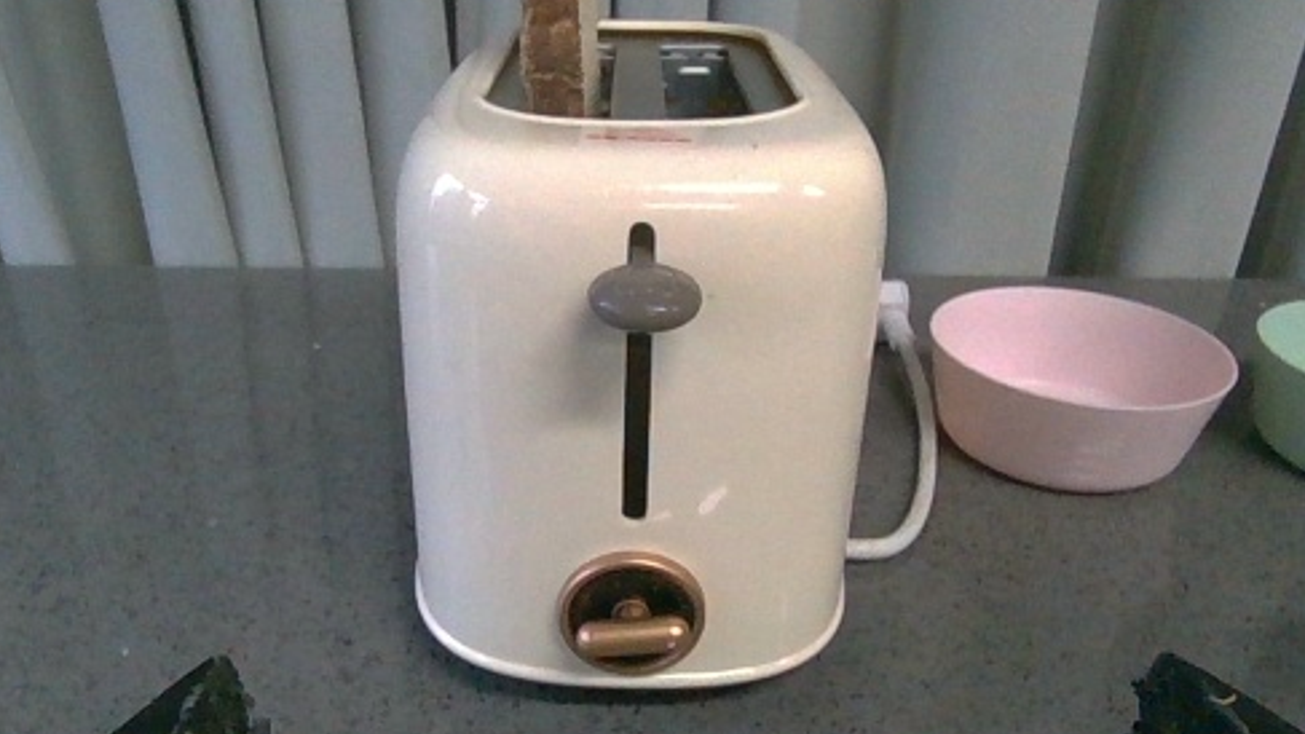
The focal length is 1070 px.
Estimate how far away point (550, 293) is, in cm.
24.3
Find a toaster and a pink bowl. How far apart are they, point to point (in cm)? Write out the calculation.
Toaster: pixel (641, 285), depth ~ 22.1 cm
Pink bowl: pixel (1081, 376), depth ~ 48.3 cm
Gap in the image plane ~ 21.5 cm
Depth gap = 48.3 - 22.1 = 26.2 cm
Total distance = sqrt(gap in the image plane**2 + depth gap**2) = sqrt(21.5**2 + 26.2**2) = 33.9 cm
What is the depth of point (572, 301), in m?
0.243
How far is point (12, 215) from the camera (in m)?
0.629
